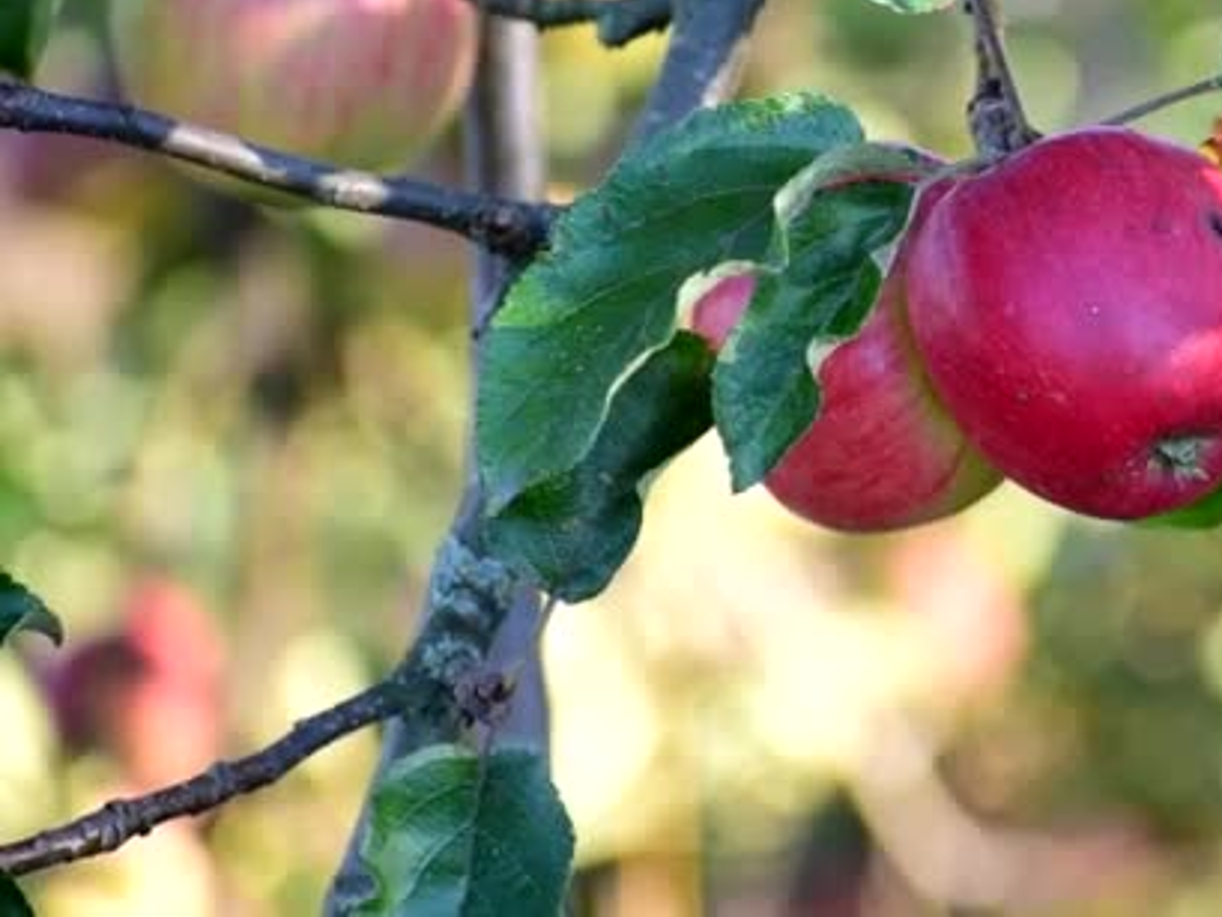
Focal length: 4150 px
Along whichever side is longest, how long is the apple leaf @ [631, 276]? about 8.1 centimetres
What depth would a depth sensor at the camera report for the small unripe apple @ [1098, 321]? about 71.3 centimetres
